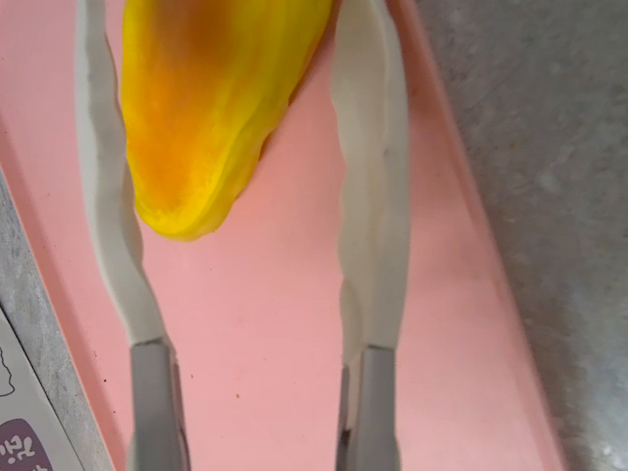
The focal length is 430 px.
- Tell me by how much the point at (80, 410) is farther from the camera than the point at (505, 29). In centimeters, please.
- ~18.2 cm
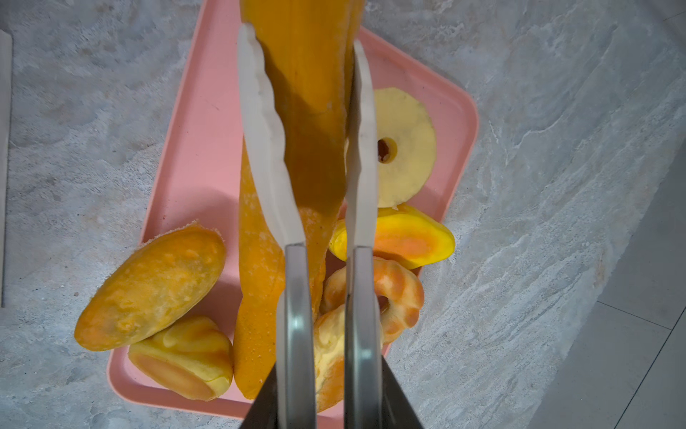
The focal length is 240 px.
- Tell me by how much the point at (230, 275) is farther from the camera than the point at (180, 302). In centimeters, please.
- ~4.8 cm
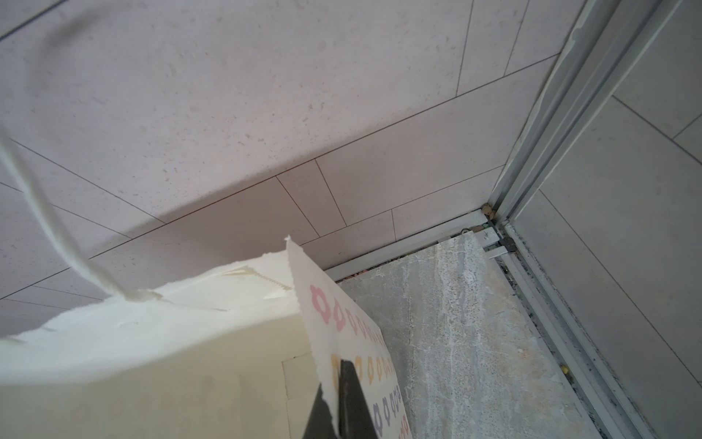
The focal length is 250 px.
- Tell me by how much the point at (484, 194) is farther from the camera than the point at (105, 172). In centimeters, please.
- ~16.9 cm
